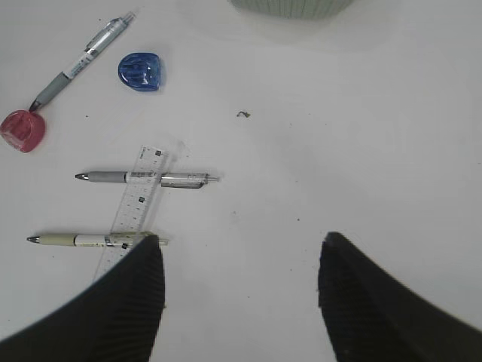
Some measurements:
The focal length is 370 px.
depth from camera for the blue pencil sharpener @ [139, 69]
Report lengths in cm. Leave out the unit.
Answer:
37.5
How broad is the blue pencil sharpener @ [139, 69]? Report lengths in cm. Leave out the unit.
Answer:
4.2
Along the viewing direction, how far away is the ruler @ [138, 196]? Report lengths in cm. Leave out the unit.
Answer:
37.7
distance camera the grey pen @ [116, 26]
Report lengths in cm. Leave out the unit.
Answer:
38.8
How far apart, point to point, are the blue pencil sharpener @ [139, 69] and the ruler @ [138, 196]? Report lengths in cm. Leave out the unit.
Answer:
12.8
